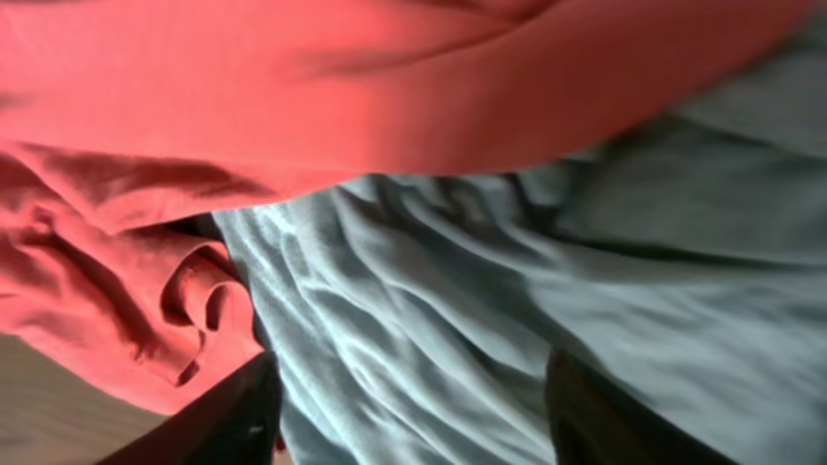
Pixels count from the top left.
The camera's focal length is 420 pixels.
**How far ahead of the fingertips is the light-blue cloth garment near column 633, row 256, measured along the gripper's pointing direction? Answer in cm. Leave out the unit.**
3

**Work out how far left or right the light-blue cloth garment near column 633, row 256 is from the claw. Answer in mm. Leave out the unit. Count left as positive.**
-63

